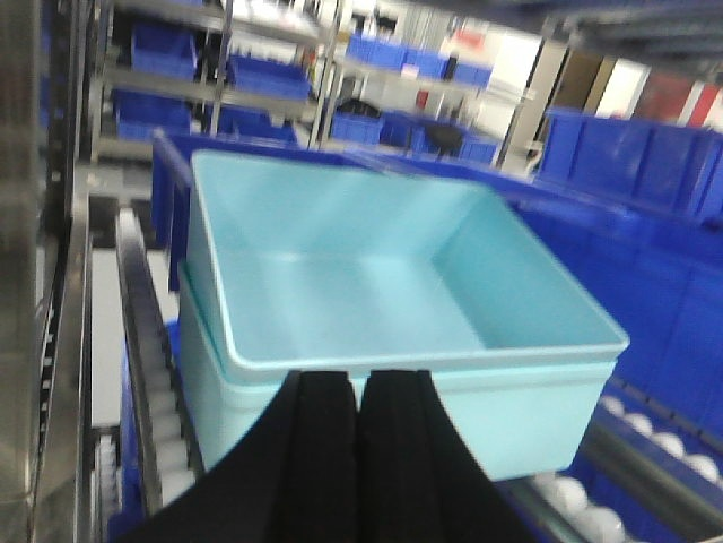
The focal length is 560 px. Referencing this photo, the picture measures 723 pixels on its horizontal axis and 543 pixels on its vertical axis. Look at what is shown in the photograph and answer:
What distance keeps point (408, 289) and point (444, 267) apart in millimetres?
57

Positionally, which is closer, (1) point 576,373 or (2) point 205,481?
(2) point 205,481

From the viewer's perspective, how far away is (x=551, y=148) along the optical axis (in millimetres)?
1139

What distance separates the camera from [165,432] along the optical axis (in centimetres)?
45.9

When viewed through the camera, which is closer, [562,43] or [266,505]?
[266,505]

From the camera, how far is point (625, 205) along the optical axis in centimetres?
100.4

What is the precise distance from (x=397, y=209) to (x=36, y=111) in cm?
40.2

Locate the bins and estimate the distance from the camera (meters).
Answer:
[384, 307], 0.557 meters

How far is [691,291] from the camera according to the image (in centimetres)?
62.4

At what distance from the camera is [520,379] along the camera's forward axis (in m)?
0.401

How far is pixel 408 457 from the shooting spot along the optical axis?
3.65 inches

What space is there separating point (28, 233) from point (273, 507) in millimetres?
237

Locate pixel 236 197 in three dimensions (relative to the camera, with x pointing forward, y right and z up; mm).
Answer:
(540, -108, 48)

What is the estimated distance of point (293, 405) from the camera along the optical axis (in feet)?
0.347

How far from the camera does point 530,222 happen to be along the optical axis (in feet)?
2.560

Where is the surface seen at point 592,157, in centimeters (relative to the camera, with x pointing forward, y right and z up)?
(108.3, 46.9, 17.1)

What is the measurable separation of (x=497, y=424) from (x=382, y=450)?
349 mm

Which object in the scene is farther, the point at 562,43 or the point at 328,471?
the point at 562,43
